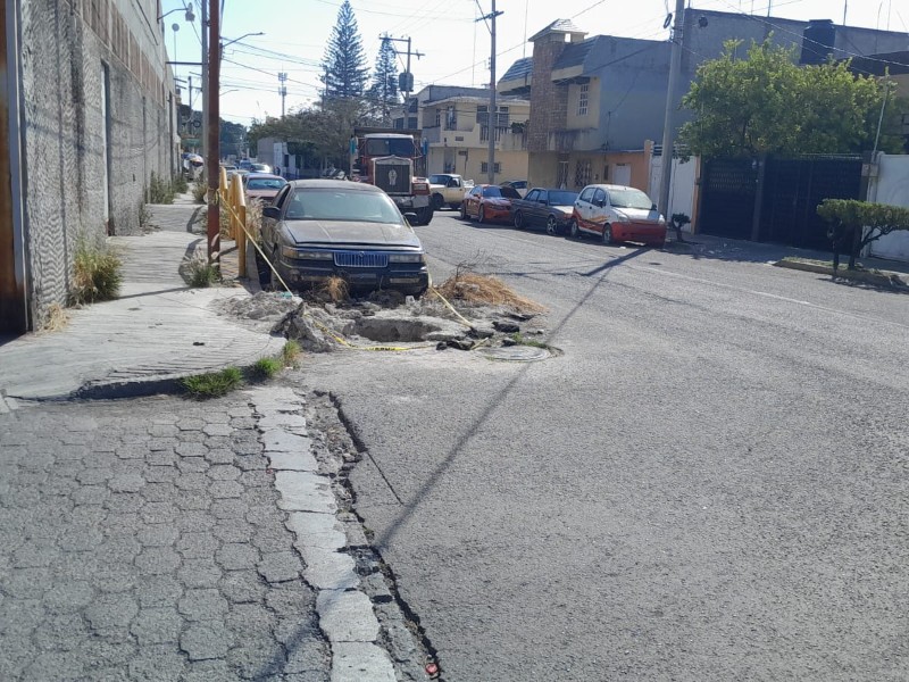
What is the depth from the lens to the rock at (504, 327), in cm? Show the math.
Edge pixels: (493, 325), (520, 327)
Physical size across the line of sight ≈ 30.7 cm
Size in the image = √((520 − 493)² + (327 − 325)²) = 27 px
Focal length ≈ 960 px
Depth = focal length × physical size ÷ size in the image = 960 × 30.7 ÷ 27 = 1091.6 cm
